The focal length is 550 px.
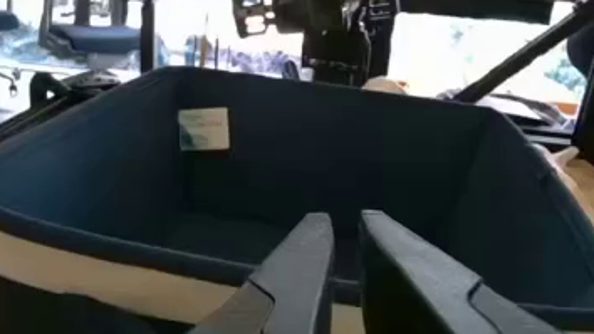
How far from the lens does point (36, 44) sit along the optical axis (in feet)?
9.87

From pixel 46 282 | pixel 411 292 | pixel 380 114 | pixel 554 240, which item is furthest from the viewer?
pixel 380 114

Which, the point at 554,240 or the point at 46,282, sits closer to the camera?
the point at 46,282

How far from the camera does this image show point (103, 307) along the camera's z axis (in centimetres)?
20.0

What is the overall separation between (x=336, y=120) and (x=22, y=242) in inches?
11.96

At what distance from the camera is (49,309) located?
0.680 ft

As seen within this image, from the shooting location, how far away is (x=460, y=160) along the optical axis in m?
0.46

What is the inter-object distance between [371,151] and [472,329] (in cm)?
40.7

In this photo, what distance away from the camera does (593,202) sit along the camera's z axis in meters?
0.59

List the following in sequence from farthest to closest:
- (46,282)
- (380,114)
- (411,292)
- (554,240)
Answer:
(380,114)
(554,240)
(46,282)
(411,292)

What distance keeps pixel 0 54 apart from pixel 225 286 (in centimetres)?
336.6

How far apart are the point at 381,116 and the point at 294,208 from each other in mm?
112

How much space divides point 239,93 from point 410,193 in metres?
0.17

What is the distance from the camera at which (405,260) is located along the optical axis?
0.269ft

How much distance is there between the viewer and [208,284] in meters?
0.19

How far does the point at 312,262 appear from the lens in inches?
3.20

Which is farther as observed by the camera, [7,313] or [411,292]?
[7,313]

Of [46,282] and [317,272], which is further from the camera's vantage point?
[46,282]

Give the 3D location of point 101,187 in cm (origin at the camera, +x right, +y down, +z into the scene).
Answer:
(-12.5, 1.3, 34.3)

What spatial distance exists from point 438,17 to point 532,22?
8.89 inches

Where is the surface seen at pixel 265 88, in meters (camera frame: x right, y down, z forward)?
(-0.027, -0.067, 0.458)

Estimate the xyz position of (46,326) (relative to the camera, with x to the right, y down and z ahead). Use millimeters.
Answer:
(-99, 63, 212)

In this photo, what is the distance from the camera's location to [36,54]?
9.909 feet
